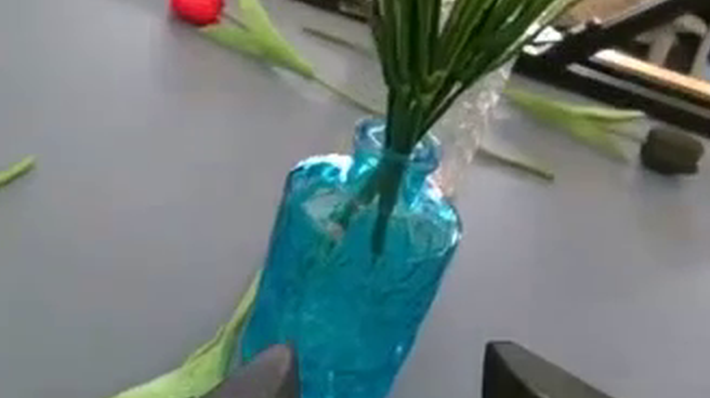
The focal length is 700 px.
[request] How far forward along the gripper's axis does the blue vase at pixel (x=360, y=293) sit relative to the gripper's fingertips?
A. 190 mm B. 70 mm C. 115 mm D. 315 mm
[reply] C. 115 mm
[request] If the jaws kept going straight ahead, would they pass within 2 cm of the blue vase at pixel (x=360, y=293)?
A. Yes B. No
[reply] B. No
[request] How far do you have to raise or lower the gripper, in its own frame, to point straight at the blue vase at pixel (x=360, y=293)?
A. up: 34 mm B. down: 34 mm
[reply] B. down: 34 mm
